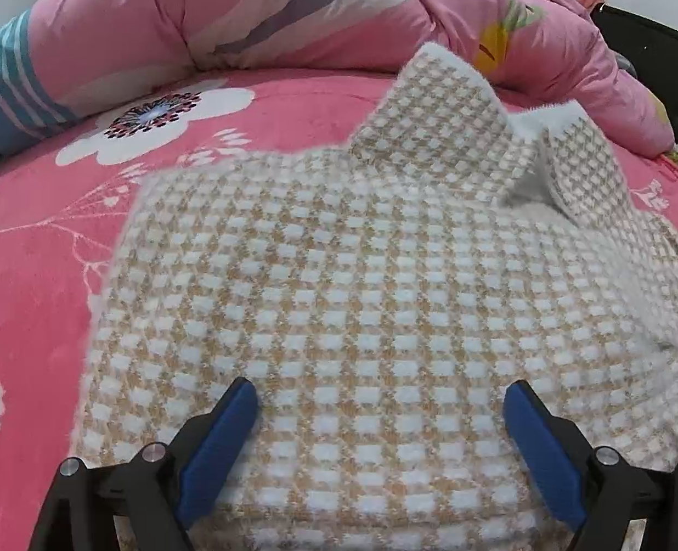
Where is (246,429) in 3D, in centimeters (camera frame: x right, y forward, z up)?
(-3.0, 9.6, -4.8)

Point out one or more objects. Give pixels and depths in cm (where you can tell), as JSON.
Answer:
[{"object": "rolled pink duvet", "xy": [278, 3]}, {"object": "pink flowered bedsheet", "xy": [20, 268]}, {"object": "beige-and-white checked fleece jacket", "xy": [366, 278], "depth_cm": 14.3}]

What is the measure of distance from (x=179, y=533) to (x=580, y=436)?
0.325 ft

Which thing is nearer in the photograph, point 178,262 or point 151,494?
point 151,494

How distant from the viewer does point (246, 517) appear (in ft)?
0.257

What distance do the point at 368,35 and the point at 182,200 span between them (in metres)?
0.384

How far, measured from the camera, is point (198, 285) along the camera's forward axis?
0.133 metres

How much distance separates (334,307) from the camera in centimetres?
13.3

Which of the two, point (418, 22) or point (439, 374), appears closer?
point (439, 374)

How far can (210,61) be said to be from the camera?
412 mm

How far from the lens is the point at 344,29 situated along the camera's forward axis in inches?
14.64

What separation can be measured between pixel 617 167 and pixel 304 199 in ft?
0.894

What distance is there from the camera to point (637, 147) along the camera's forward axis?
421 mm

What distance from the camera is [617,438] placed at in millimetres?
87

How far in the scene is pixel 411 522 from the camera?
77mm

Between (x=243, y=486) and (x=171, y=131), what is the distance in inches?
12.87

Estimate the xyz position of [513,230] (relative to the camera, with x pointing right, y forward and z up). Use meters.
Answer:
(0.096, 0.169, 0.026)

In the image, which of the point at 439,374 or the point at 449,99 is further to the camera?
the point at 449,99
